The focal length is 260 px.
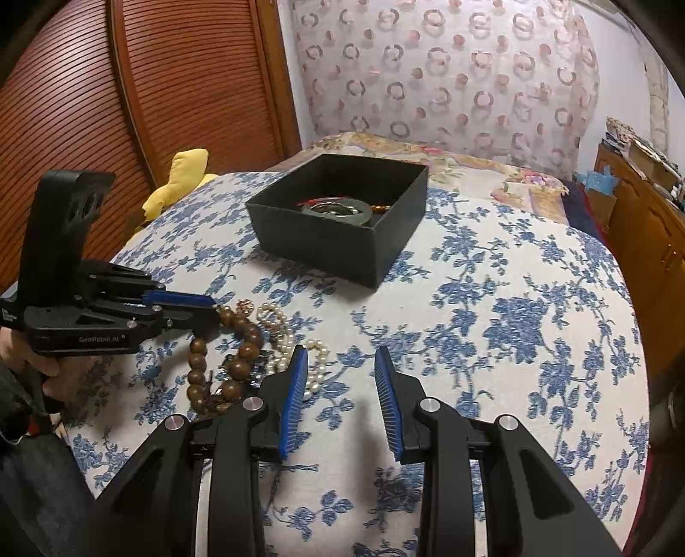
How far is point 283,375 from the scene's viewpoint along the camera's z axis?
0.324ft

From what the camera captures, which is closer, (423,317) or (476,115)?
(423,317)

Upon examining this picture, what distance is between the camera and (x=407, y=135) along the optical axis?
1.757 metres

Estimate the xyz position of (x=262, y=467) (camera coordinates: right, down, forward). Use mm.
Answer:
(-45, 102, 122)

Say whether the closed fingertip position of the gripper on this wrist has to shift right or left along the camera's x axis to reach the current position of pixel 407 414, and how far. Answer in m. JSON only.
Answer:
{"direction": "right", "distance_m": 0.020}

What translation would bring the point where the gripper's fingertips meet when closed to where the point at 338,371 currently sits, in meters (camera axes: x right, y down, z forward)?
(-0.003, 0.015, 0.032)

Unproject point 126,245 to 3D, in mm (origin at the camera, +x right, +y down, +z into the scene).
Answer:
(-364, -75, 335)

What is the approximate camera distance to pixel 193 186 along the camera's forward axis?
60.1 centimetres

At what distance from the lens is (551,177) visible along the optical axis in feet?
2.977

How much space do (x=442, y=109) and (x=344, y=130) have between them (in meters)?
0.842

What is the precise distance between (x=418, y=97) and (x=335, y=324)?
2.010 meters

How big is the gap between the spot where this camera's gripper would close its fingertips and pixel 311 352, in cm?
4.9

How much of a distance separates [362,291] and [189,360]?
142mm

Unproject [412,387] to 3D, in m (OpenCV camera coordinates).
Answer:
(0.027, 0.036, 0.091)

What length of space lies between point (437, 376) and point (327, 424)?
7.2 cm

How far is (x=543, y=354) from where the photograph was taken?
14.3 centimetres

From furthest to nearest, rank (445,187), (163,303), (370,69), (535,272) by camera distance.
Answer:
1. (370,69)
2. (445,187)
3. (535,272)
4. (163,303)

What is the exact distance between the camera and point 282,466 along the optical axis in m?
0.122

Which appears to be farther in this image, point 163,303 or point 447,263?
point 447,263

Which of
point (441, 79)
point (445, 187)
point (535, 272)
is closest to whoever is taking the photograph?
point (535, 272)

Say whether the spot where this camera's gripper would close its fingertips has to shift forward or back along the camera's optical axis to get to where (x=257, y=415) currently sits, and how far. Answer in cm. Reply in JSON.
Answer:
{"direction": "back", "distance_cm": 5.6}

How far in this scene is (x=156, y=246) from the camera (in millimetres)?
307

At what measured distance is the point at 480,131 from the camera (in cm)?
146.9

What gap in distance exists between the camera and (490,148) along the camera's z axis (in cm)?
151.7

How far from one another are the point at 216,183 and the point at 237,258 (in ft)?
0.897

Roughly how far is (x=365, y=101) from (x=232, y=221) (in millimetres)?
1963

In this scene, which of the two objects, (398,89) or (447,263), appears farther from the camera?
(398,89)
